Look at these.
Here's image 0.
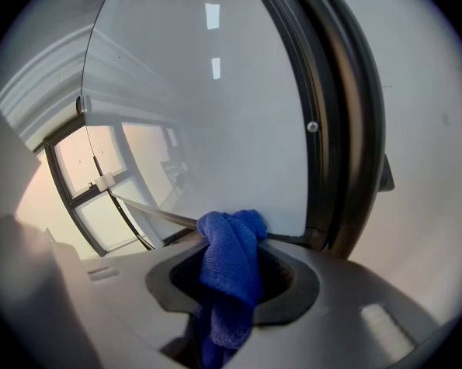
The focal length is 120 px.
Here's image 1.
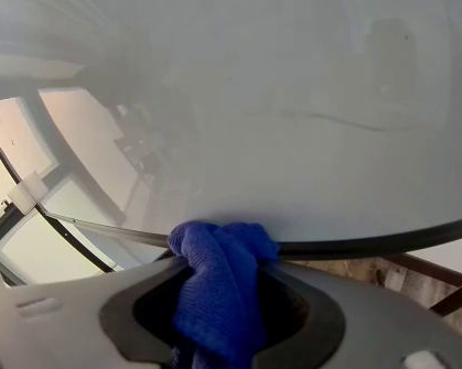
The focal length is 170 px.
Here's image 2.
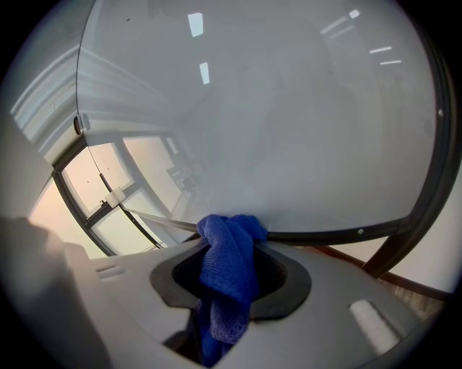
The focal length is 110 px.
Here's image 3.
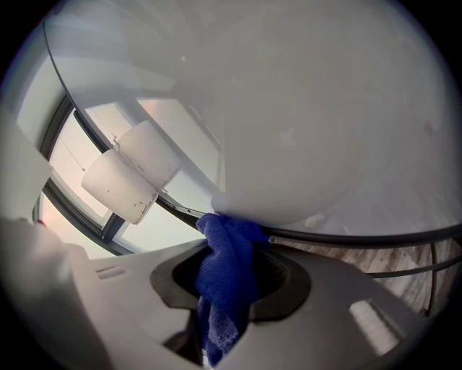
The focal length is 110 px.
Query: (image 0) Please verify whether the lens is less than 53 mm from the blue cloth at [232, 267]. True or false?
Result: false
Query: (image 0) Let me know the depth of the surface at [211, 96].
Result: 76 mm
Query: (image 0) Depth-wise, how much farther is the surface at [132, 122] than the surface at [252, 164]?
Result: 51 mm
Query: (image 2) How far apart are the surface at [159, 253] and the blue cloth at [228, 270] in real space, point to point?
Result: 50 mm
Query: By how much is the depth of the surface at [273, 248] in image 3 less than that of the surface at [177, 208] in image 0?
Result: 104 mm
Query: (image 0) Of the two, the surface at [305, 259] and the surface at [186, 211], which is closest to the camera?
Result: the surface at [305, 259]
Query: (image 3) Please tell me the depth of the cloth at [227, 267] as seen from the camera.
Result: 67 mm
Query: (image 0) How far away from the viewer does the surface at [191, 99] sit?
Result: 85 mm
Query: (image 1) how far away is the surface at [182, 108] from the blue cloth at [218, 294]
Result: 99 mm
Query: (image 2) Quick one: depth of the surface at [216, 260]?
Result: 68 mm
